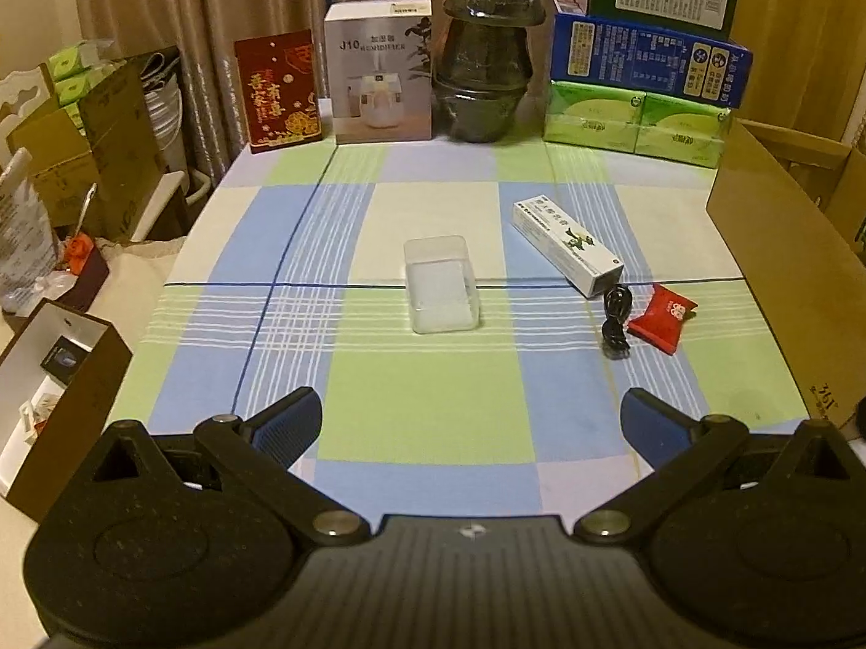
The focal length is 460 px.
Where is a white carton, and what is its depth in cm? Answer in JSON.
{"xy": [581, 259], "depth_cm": 39.0}
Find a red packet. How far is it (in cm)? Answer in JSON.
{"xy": [660, 325], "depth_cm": 35.7}
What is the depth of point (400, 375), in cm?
32.9
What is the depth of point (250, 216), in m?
0.461
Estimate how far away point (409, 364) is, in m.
0.337
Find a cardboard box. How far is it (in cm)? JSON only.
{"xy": [790, 200], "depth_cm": 33.0}
